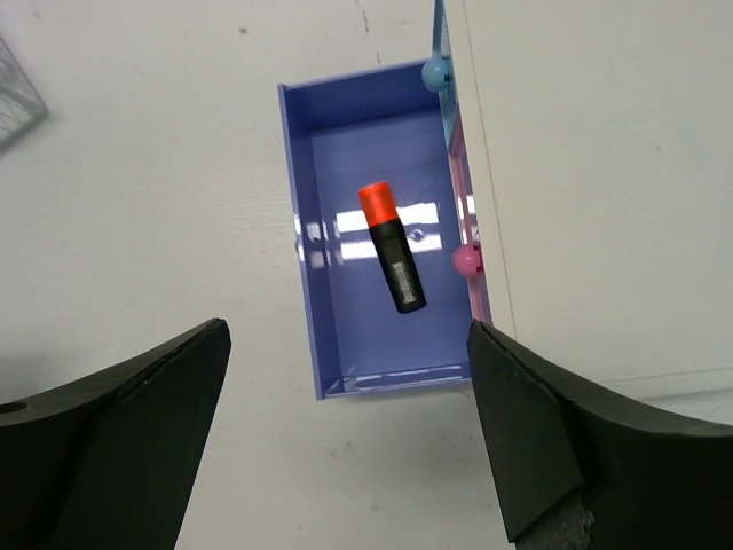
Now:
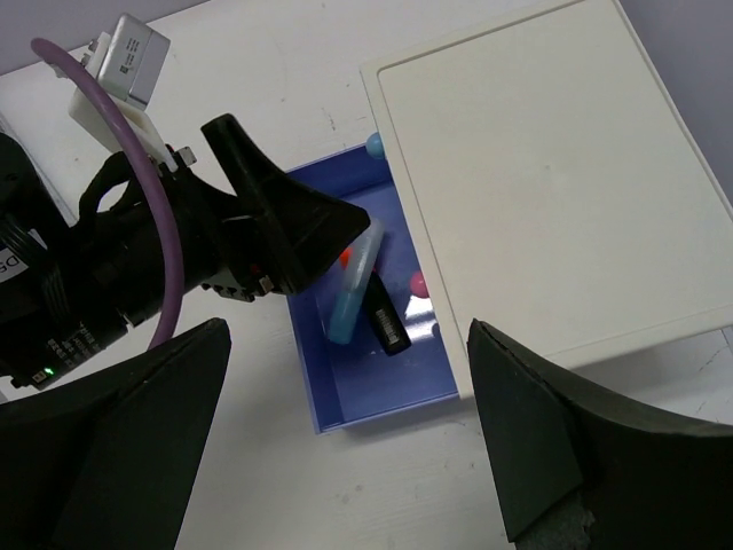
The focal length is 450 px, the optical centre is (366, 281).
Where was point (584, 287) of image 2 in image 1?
[677, 304]
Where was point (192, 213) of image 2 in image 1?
moved
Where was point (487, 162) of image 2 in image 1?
[587, 124]
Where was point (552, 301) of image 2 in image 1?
[636, 316]
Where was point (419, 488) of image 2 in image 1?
[416, 455]
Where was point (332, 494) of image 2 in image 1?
[324, 450]
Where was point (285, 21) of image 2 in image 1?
out of view
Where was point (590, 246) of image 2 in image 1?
[695, 256]
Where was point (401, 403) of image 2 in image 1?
[408, 367]
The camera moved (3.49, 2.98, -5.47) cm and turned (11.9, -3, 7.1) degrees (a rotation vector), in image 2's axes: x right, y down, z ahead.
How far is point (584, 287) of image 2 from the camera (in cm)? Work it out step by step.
Same point in image 1: (677, 304)
Lens distortion: small
Corrected for the turn = (677, 304) rotated by (-11.9, 3, -7.1) degrees = (728, 359)
Shift in x = 728 − 584 = 144 px
Pixels from centre = 728 − 366 = 362 px
Depth = (focal length × move right − pixels from centre × move ahead) / shift = (450 × 3.49 − 362 × (-5.47)) / 144 = (1570.5 − (-1980.14)) / 144 = 3550.64 / 144 = 24.7 cm
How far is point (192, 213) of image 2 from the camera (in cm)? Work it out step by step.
Same point in image 1: it moved, so can't triangulate
Estimated depth ≈ 23.5 cm
